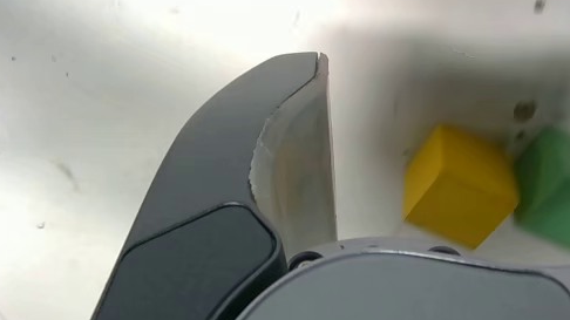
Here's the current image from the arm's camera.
| breadth of the yellow cube | 2.3 inches |
